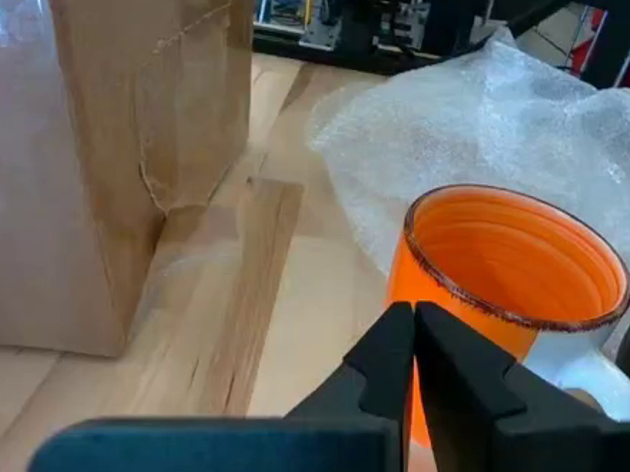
Point (x=289, y=156) is at a depth of 38.4 cm.
The range from the camera to point (x=493, y=258) is 20.1 cm.
Between point (x=244, y=36) and point (x=424, y=216), the more distant from the lens is point (x=244, y=36).
The photo places point (x=13, y=90) at a depth of 15.5 cm.
Point (x=7, y=308) has a depth from the camera of 21.0 cm.
A string stretched from point (x=424, y=216) to point (x=493, y=258) would measure 4.4 cm.
The range from the camera to point (x=146, y=60) is 20.6 cm.
